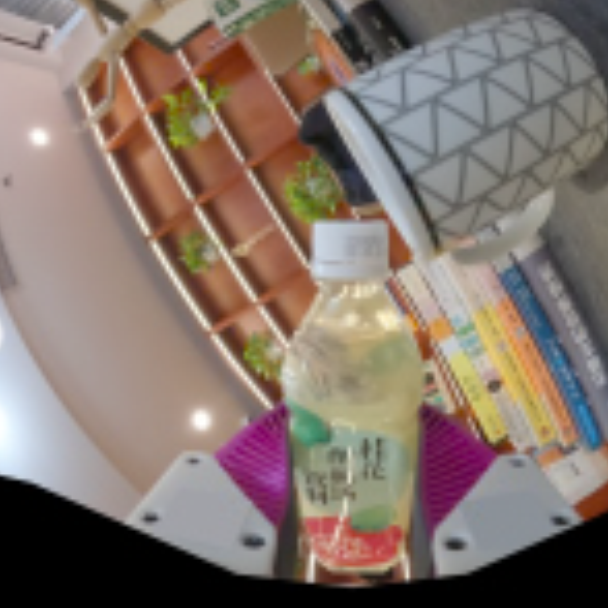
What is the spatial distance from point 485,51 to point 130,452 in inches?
85.78

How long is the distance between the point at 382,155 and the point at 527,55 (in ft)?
0.243

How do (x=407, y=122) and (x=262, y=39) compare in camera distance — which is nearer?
(x=407, y=122)

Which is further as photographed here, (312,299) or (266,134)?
(312,299)

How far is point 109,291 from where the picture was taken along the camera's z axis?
2.148m

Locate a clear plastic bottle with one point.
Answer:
[353, 378]

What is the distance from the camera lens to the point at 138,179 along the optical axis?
2.498 m

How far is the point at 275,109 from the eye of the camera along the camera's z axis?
7.312 ft

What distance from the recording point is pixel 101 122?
229.0 cm

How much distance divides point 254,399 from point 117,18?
259.1 centimetres

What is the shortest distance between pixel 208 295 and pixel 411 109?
8.847ft

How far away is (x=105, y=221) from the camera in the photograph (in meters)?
2.323

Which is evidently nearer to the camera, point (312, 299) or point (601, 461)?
point (601, 461)

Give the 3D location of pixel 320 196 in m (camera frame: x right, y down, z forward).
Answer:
(0.093, -0.659, 2.160)

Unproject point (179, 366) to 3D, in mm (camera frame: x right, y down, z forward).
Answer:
(-878, 449, 2420)

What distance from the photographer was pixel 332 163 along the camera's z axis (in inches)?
36.98

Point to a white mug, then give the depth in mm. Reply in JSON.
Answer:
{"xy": [477, 117], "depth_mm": 101}

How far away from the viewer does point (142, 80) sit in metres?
2.223

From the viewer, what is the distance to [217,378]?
267.2 cm
